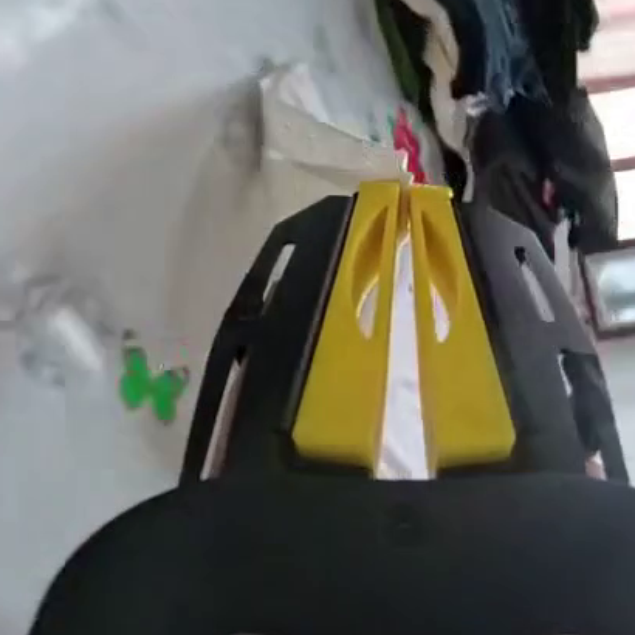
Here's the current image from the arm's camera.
**Question:** Find the distance between the point at column 154, row 216 and the point at column 621, row 290.
A: 5.272 m
B: 2.550 m
C: 3.666 m
**Answer:** B

**Question:** Tell me the distance from the viewpoint to the point at column 624, row 17.
A: 0.628 m
B: 1.838 m
C: 1.075 m
**Answer:** C

**Question:** Report the depth value at the point at column 621, row 290.
A: 8.434 m
B: 4.166 m
C: 17.073 m
D: 2.058 m
**Answer:** D

**Question:** Length of the straight line joining the point at column 51, row 47 and the point at column 177, row 349?
A: 0.295 m
B: 0.148 m
**Answer:** B

**Question:** Compare the depth of the point at column 154, row 216 and the point at column 51, row 47; which is closer to the camera?
A: the point at column 154, row 216
B: the point at column 51, row 47
**Answer:** B

**Question:** nearer the camera? the point at column 177, row 349 or the point at column 291, row 56
A: the point at column 291, row 56
B: the point at column 177, row 349
**Answer:** B

